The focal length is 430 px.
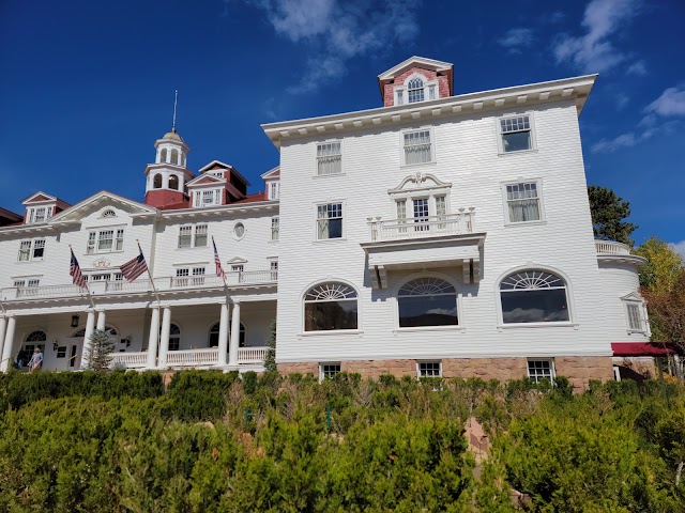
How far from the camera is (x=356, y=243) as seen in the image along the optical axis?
20359 mm

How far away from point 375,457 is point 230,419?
4.25 metres

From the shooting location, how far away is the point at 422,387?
12.7 metres

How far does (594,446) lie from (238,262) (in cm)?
2559

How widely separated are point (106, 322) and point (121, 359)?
602 cm

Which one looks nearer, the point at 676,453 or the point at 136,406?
the point at 676,453

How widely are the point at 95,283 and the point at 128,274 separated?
5640 mm

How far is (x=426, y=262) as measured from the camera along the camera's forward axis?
18.6 metres

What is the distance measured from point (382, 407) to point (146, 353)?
61.8 ft

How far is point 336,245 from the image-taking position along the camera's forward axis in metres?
20.6

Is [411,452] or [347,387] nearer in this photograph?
[411,452]

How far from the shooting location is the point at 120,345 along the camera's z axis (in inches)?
1163

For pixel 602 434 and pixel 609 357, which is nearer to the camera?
pixel 602 434

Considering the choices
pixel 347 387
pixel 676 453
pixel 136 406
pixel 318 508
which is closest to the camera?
pixel 318 508

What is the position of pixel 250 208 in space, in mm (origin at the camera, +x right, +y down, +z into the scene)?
(-6133, -3192, 28906)

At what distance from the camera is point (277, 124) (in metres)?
22.2

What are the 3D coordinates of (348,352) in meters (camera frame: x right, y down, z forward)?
(0.26, 4.30, 19.36)

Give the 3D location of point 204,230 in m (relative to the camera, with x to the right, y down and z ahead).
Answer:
(-9.55, -1.82, 29.95)

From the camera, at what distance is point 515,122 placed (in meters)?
19.9

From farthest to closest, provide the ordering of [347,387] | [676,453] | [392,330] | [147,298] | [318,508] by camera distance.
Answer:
[147,298] → [392,330] → [347,387] → [676,453] → [318,508]

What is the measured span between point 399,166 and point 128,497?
1799 centimetres

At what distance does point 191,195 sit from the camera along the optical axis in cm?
3155

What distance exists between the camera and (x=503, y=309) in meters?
18.2
